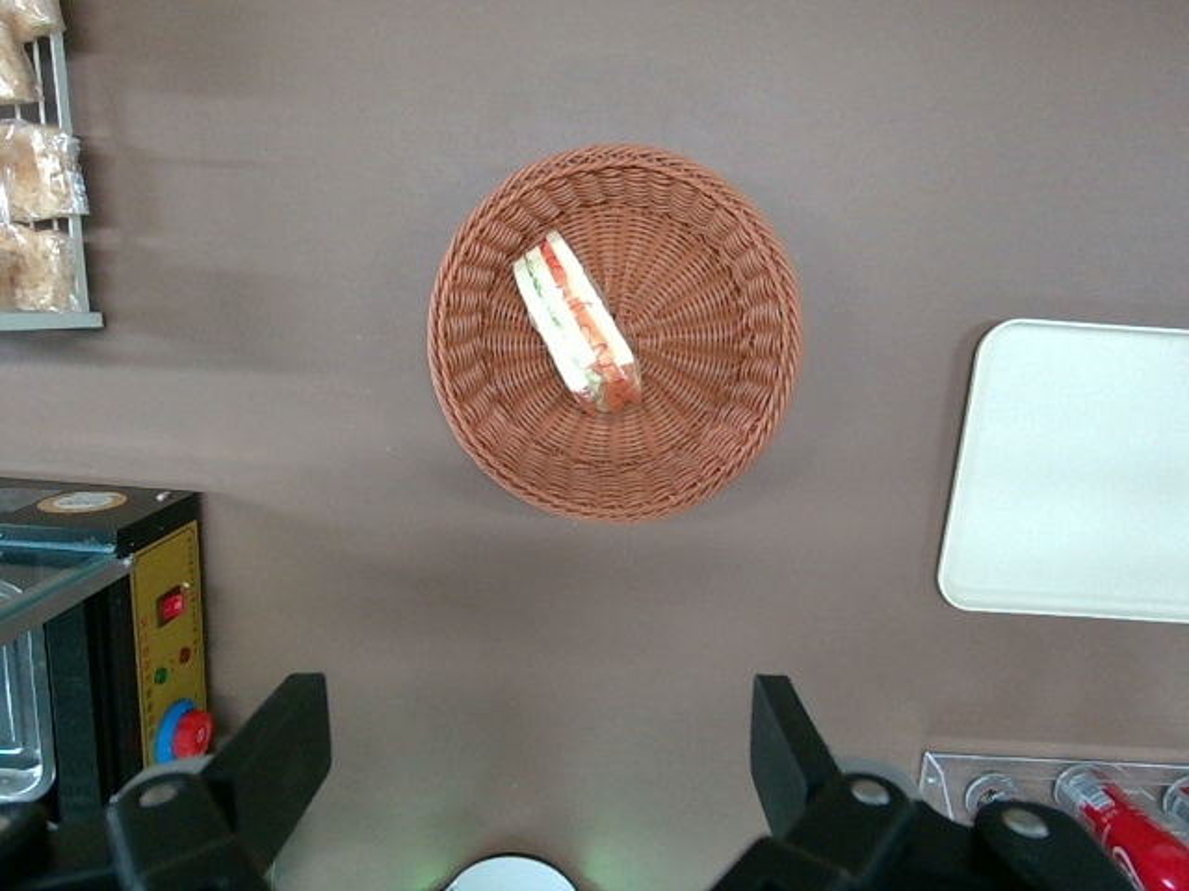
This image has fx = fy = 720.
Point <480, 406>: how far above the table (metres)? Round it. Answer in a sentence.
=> It's 0.03 m up.
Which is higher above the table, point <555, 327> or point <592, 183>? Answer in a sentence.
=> Point <555, 327> is higher.
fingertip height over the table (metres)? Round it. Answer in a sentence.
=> I'd estimate 0.48 m.
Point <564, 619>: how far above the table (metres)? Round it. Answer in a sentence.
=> It's 0.00 m up.
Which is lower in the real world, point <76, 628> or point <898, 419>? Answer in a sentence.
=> Point <898, 419> is lower.
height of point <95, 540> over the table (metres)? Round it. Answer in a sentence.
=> It's 0.12 m up.
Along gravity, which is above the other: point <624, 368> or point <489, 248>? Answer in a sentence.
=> Point <624, 368> is higher.
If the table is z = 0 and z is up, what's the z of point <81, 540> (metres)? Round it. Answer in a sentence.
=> It's 0.12 m up.
